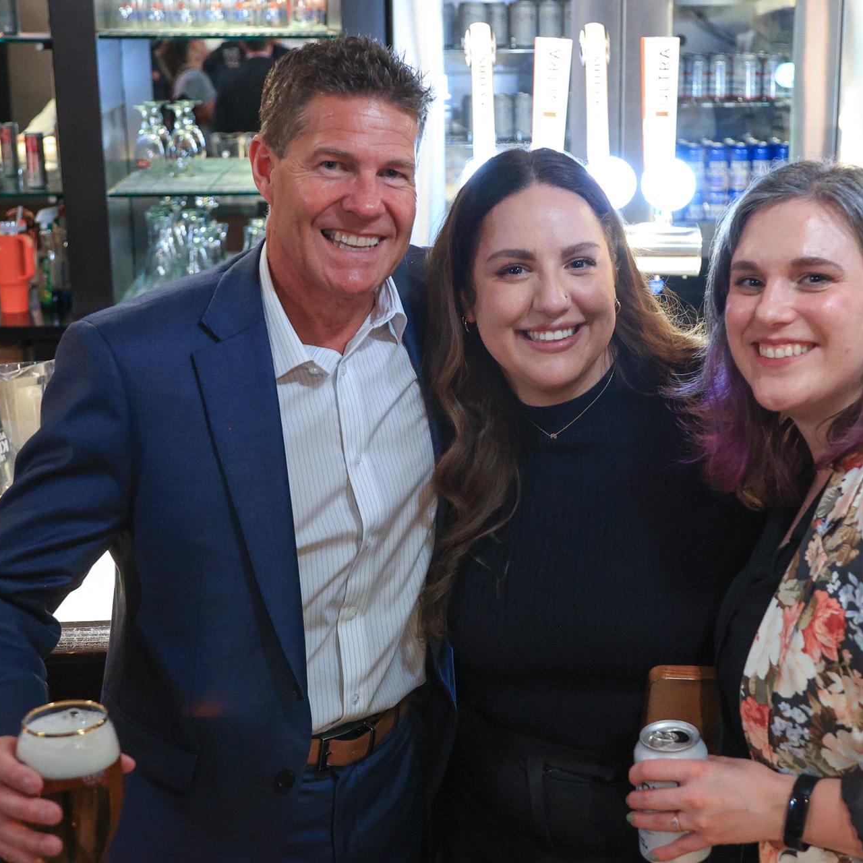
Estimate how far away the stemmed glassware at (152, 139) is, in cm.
458.2
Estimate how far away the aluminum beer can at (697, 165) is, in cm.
504.7
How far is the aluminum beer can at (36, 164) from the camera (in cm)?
449.6
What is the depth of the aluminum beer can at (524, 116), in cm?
494.1
